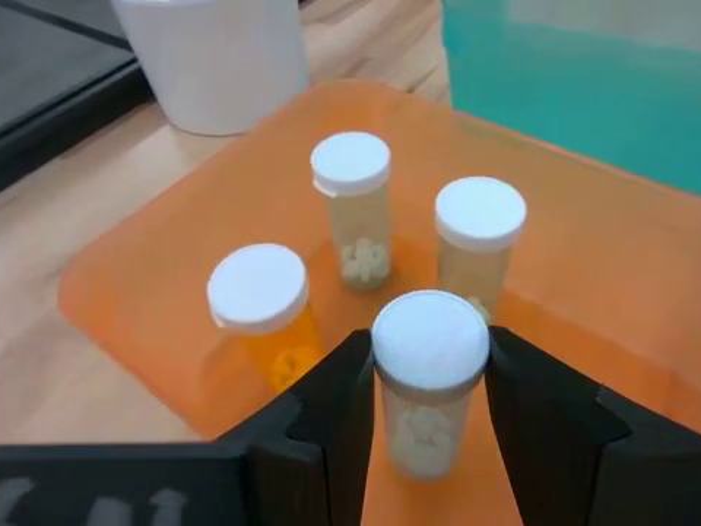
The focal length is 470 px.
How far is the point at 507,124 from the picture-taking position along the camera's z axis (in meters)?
0.243

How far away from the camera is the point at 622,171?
22.7 cm

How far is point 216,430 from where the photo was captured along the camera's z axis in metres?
0.169

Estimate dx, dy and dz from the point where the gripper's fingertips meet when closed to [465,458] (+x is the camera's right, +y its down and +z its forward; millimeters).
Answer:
(20, 44, 45)

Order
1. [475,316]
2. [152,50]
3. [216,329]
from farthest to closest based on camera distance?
[152,50] > [216,329] > [475,316]

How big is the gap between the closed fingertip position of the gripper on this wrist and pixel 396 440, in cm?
3.2

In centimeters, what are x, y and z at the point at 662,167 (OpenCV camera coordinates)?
(14.8, -4.6, 21.4)

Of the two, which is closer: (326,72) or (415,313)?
(415,313)

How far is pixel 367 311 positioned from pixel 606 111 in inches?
5.61

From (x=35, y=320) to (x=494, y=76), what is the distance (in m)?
0.236

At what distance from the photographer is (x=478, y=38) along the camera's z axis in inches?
8.47

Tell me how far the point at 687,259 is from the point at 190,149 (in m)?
0.260

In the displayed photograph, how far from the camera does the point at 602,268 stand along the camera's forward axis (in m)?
0.195

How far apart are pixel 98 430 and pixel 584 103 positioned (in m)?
0.243

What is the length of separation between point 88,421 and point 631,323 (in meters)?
0.209

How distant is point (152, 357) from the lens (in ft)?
0.633

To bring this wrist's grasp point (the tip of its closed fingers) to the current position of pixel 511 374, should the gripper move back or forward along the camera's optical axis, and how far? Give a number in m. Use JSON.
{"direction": "back", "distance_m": 0.025}

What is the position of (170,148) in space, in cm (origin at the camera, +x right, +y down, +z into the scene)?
(-10.4, -6.6, 28.2)

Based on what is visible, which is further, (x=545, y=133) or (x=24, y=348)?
(x=545, y=133)

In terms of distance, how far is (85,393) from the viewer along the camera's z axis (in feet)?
0.612

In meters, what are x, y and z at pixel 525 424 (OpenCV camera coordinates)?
(0.030, 0.027, 0.078)

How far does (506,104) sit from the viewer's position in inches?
9.20

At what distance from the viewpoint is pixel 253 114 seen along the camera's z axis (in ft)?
0.909

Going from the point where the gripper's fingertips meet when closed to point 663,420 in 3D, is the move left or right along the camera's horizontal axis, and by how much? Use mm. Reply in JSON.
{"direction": "right", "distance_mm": 24}

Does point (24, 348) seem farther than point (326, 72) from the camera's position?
No

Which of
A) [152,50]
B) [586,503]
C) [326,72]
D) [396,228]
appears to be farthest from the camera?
[326,72]

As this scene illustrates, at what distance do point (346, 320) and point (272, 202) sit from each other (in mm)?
83
